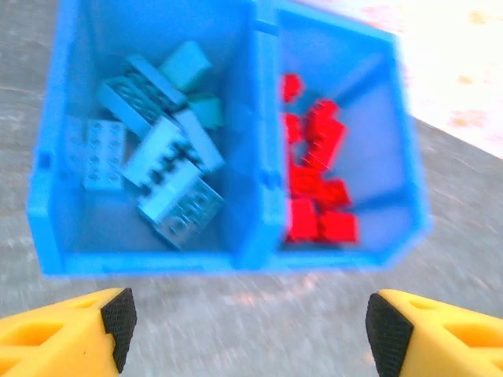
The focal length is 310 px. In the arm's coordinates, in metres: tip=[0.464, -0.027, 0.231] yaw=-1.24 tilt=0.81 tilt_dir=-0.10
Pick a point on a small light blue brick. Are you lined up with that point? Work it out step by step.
Small light blue brick: pixel (185, 68)
Spot straight below the gripper: (160, 285)
Error right in the picture ≈ 0.005 m
Error up in the picture ≈ 0.206 m
Picture right, in the arm's axes = (cos(yaw), sin(yaw)) = (cos(-1.24), sin(-1.24)) = (0.325, -0.946)
Picture up, in the arm's axes = (-sin(yaw), cos(yaw)) = (0.946, 0.325)
Move = error right · picture right + error up · picture up = 0.005 · (0.325, -0.946) + 0.206 · (0.946, 0.325) = (0.197, 0.062) m
New position = tip + move = (0.464, -0.027) + (0.197, 0.062) = (0.661, 0.035) m
Distance to move = √(0.197² + 0.062²) = 0.207 m
Lined up (within 0.02 m)? 0.207 ≥ 0.02, so no
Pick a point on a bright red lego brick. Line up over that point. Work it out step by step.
Bright red lego brick: pixel (338, 227)
Spot straight below the gripper: (160, 285)
Error right in the picture ≈ 0.176 m
Error up in the picture ≈ 0.058 m
Picture right, in the arm's axes = (cos(yaw), sin(yaw)) = (cos(-1.24), sin(-1.24)) = (0.325, -0.946)
Picture up, in the arm's axes = (-sin(yaw), cos(yaw)) = (0.946, 0.325)
Move = error right · picture right + error up · picture up = 0.176 · (0.325, -0.946) + 0.058 · (0.946, 0.325) = (0.112, -0.148) m
New position = tip + move = (0.464, -0.027) + (0.112, -0.148) = (0.576, -0.175) m
Distance to move = √(0.112² + (-0.148)²) = 0.186 m
Lined up already (within 0.02 m)? 0.186 ≥ 0.02, so no
